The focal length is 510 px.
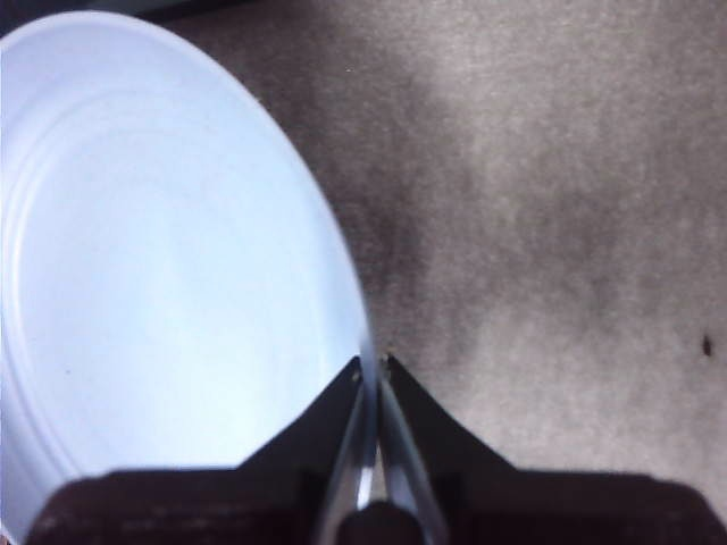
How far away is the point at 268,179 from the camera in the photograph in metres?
0.15

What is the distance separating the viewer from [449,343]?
0.536ft

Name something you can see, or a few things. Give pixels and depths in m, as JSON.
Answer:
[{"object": "blue plate", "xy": [149, 249], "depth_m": 0.175}]

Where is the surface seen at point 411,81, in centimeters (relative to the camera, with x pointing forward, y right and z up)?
(16.3, 1.2, 6.0)

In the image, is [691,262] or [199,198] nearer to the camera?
[691,262]

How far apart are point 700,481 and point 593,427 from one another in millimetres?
29

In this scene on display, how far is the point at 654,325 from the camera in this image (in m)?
0.14

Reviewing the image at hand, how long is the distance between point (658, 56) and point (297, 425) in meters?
0.13

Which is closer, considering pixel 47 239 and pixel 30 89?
pixel 30 89

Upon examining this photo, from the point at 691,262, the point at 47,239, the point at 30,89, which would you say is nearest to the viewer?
the point at 691,262

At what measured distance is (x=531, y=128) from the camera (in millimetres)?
149

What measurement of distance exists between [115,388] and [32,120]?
0.10 metres

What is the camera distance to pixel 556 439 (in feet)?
0.50

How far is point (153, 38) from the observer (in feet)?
0.49

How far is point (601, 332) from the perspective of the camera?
146mm

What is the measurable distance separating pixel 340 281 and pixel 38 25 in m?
0.12

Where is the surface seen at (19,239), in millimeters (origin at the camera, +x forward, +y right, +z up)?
(189, -130, 12)

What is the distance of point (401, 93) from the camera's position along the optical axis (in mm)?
164
